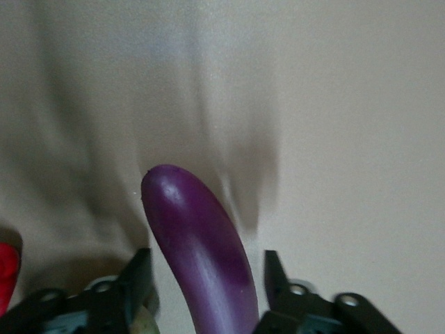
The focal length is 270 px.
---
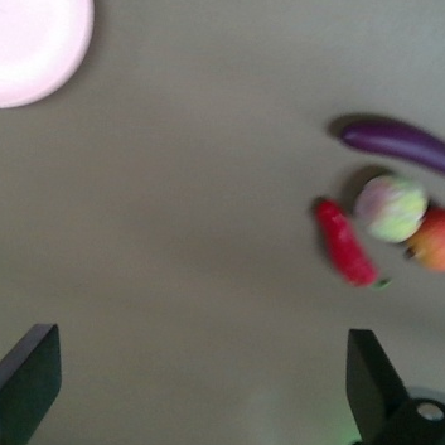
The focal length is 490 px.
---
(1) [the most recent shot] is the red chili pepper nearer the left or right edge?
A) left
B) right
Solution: B)
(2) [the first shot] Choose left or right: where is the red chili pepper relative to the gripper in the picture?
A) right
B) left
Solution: B)
